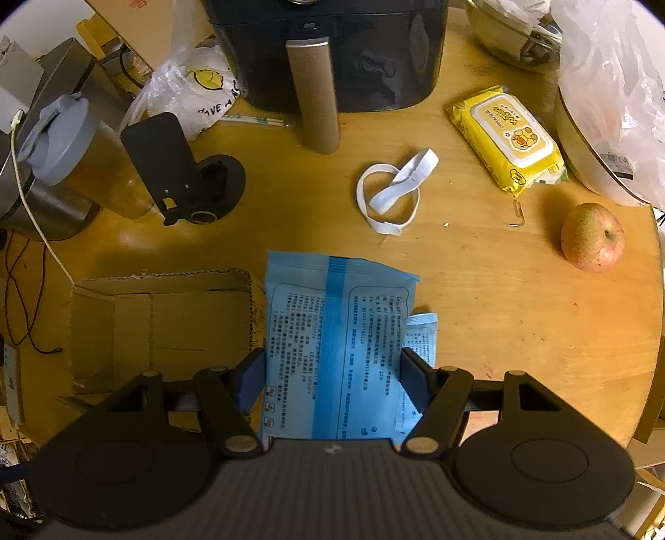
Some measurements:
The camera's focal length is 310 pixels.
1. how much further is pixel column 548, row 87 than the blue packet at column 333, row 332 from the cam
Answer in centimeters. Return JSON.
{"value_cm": 18.1}
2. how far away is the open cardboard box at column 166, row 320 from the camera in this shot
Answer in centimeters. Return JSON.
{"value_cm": 30.7}
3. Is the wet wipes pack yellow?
Yes, the wet wipes pack is yellow.
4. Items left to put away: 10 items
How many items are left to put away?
10 items are left
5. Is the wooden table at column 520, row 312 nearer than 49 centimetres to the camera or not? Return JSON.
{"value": true}
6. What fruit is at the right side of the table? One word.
Apple
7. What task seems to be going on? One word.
Packing
